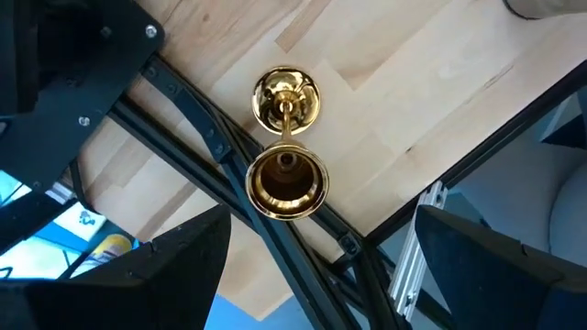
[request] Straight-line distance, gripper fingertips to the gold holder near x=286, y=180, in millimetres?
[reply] 24 mm
